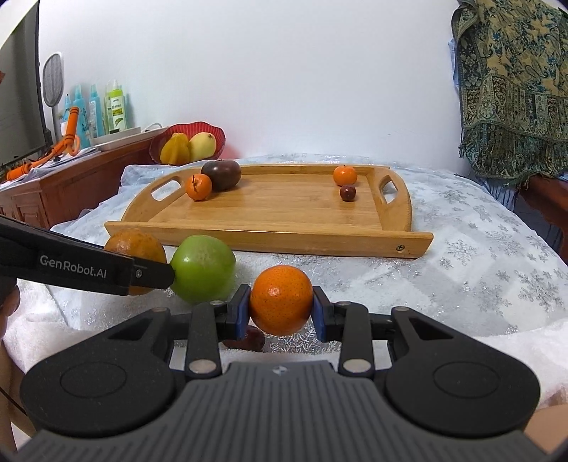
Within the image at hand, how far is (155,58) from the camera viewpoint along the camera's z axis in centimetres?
71.4

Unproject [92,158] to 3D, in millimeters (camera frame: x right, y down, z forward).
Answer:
(-439, -159, 483)

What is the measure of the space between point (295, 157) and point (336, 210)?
347 millimetres

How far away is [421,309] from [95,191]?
660 mm

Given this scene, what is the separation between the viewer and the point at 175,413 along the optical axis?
1.54 inches

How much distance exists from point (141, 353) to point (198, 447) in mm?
34

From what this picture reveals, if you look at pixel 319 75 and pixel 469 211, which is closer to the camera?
pixel 469 211

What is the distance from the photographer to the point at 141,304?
0.208 metres

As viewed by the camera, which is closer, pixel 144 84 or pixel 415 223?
pixel 415 223

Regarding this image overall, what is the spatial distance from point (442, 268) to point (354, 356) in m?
0.205

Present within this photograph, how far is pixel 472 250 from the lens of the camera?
23.6 cm

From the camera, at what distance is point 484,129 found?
476mm

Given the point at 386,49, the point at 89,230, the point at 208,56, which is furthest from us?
the point at 208,56

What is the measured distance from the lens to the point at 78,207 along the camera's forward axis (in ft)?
1.521

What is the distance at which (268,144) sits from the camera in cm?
78.6

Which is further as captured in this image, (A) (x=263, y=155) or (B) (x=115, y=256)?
(A) (x=263, y=155)

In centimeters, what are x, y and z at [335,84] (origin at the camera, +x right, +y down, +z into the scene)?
(15.3, -40.5, 66.2)

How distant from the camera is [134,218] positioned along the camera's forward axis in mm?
317

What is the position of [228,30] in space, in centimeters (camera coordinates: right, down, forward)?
(-16.6, -60.8, 63.7)

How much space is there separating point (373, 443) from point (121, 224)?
1.103 ft

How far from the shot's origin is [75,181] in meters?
0.448

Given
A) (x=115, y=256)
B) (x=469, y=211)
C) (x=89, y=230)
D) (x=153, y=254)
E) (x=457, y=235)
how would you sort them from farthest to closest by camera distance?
(x=89, y=230), (x=469, y=211), (x=457, y=235), (x=153, y=254), (x=115, y=256)

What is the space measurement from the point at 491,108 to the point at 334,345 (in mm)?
674
